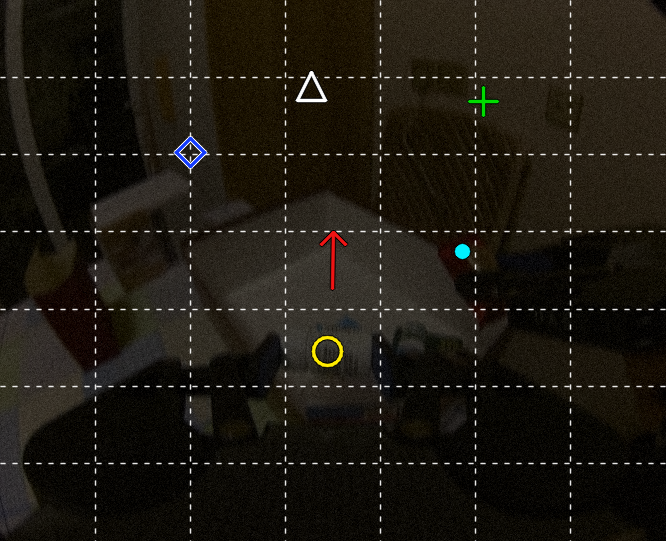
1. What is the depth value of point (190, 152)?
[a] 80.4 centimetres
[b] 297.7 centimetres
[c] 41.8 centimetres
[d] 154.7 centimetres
a
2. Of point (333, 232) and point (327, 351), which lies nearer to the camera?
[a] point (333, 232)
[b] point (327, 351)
b
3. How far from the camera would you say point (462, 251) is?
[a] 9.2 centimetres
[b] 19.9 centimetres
b
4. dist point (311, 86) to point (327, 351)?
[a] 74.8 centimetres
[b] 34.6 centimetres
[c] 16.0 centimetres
a
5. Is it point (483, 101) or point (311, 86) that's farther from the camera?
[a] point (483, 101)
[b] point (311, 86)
b
